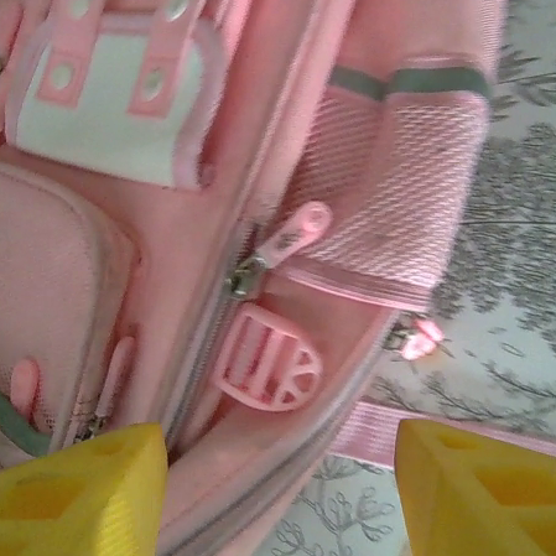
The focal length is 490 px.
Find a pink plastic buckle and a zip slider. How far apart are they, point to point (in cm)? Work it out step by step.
Pink plastic buckle: at (269, 369), depth: about 17.0 cm
Zip slider: at (305, 227), depth: about 17.0 cm
Offset in the image plane: about 5.2 cm
Depth offset = 17.0 - 17.0 = 0.0 cm
Straight-line distance = sqrt(offset in the image plane^2 + depth offset^2) = sqrt(5.2^2 + 0.0^2) = 5.2 cm
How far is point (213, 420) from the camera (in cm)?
18.2
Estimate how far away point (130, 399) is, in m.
0.181
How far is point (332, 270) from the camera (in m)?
0.171
